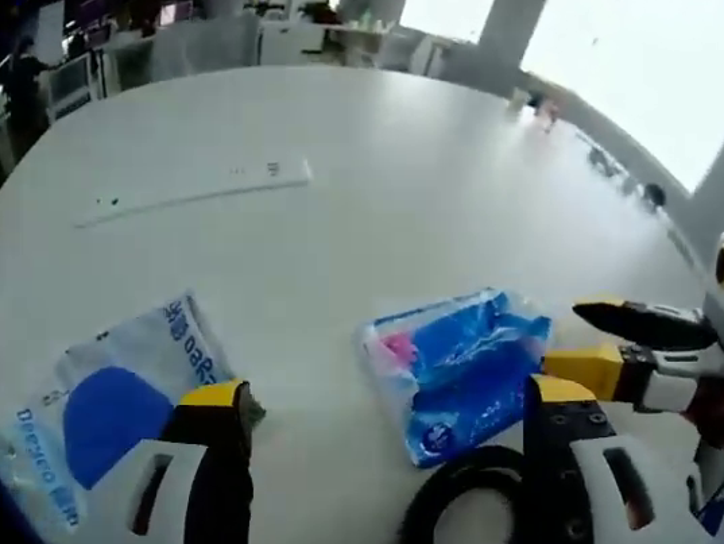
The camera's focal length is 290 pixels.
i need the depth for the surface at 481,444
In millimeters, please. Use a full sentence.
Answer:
Looking through the camera, the surface at 481,444 is about 155 millimeters away.
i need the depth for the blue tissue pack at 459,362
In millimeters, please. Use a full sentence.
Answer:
Looking through the camera, the blue tissue pack at 459,362 is about 151 millimeters away.
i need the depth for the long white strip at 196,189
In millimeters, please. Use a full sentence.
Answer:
Looking through the camera, the long white strip at 196,189 is about 260 millimeters away.
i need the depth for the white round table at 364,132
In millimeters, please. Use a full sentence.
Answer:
Looking through the camera, the white round table at 364,132 is about 394 millimeters away.
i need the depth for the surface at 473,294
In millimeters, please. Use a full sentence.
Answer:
Looking through the camera, the surface at 473,294 is about 233 millimeters away.
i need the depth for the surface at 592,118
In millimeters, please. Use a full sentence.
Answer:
Looking through the camera, the surface at 592,118 is about 1307 millimeters away.
